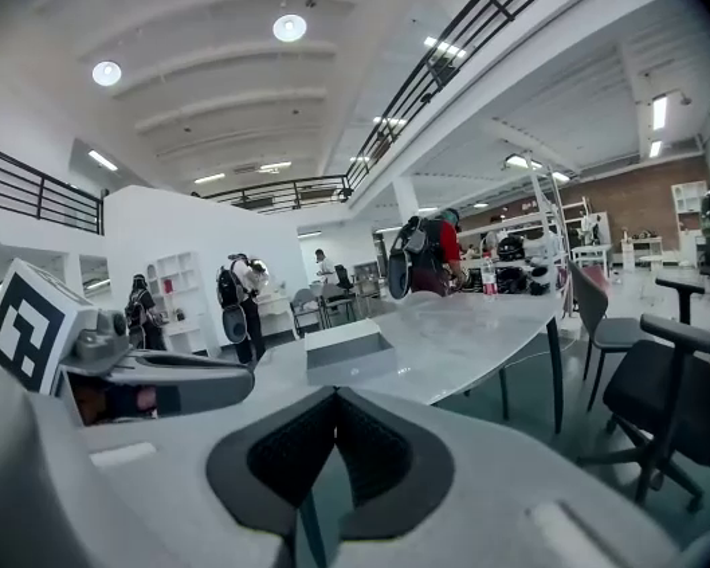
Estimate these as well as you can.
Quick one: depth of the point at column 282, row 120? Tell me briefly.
15.8 feet.
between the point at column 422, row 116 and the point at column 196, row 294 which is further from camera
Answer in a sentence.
I'd go with the point at column 196, row 294.
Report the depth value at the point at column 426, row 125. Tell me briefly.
About 7.2 feet from the camera.
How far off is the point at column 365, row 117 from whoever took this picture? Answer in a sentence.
The point at column 365, row 117 sits about 16.0 feet away.
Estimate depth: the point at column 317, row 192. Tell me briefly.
Estimated at 17.2 feet.
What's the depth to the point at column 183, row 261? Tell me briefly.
About 9.2 feet from the camera.
